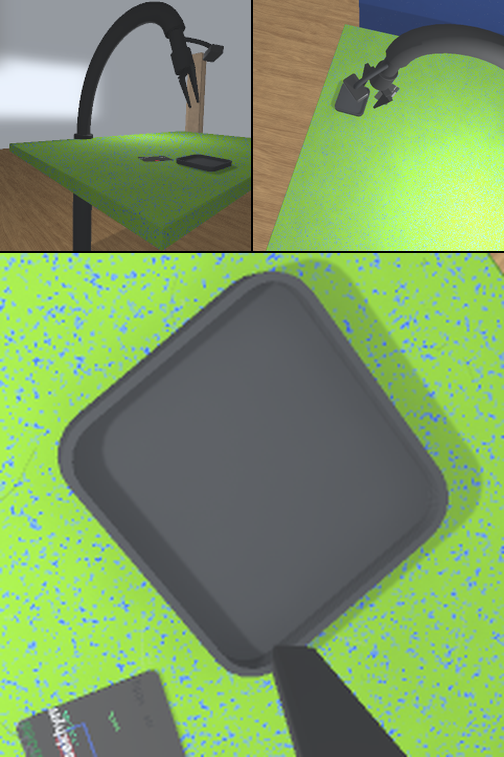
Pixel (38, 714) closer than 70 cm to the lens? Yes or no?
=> Yes
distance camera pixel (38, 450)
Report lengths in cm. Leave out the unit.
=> 29.6
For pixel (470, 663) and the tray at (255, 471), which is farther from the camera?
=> pixel (470, 663)
